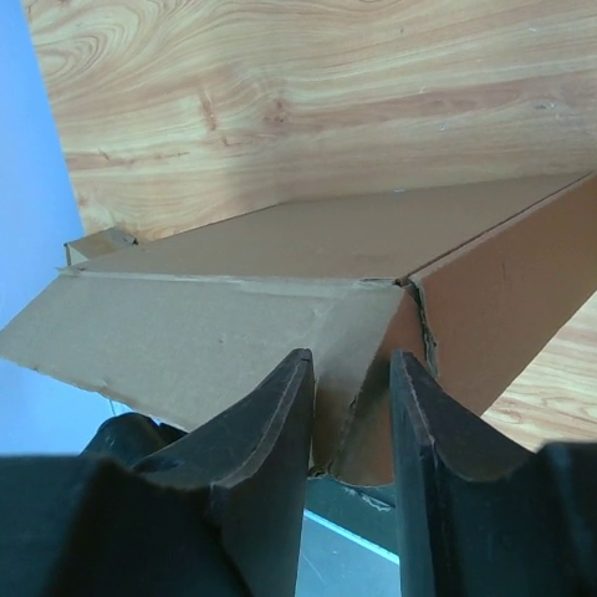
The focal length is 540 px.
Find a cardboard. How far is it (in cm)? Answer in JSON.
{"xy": [449, 274], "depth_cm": 16.4}
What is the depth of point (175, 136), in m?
0.513
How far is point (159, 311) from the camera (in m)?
0.223
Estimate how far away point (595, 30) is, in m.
0.263
